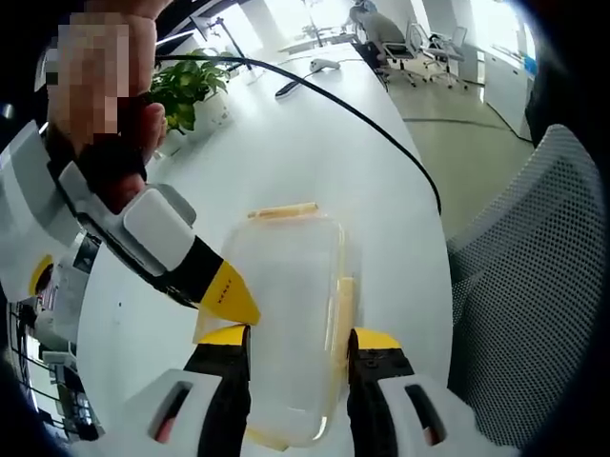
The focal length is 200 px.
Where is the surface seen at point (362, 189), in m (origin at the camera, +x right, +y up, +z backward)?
(0.075, 0.057, -0.240)

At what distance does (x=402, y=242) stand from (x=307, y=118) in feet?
1.09

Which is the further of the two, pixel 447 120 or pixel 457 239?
pixel 447 120

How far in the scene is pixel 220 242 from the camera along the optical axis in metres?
0.28

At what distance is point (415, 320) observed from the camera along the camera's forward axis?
0.493 ft

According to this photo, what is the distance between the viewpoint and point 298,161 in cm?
31.0

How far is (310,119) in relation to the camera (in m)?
0.37

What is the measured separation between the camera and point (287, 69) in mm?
772

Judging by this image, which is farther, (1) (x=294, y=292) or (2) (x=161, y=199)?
(1) (x=294, y=292)

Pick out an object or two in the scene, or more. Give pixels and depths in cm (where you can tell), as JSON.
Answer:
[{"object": "grey mesh chair", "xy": [534, 287]}, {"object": "black cable", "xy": [363, 119]}, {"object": "clear plastic container", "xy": [287, 305]}, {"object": "white table", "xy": [287, 143], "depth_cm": 34.9}, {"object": "potted plant", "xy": [186, 80], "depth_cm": 36.1}]

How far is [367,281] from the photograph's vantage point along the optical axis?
0.607 feet

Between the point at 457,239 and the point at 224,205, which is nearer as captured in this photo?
the point at 457,239

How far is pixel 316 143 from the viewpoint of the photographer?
32.0 centimetres

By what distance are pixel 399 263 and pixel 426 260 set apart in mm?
29

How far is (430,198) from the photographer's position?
0.20 metres

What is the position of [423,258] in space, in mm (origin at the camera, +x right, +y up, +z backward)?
(121, -23, -175)

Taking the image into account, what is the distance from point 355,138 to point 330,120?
9.2 cm

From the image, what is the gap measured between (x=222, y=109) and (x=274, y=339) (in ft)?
2.04
